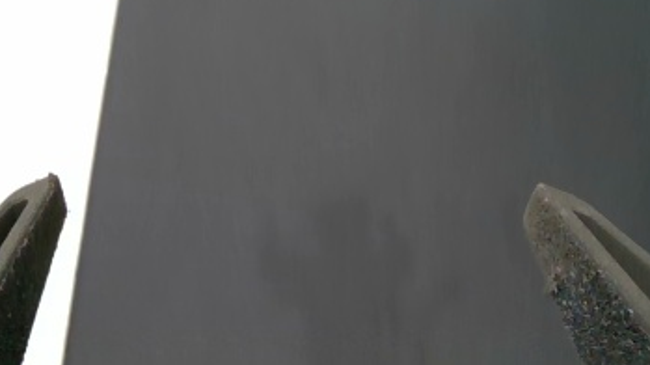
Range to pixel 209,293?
53 cm
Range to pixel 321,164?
58 cm
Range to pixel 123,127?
62 cm
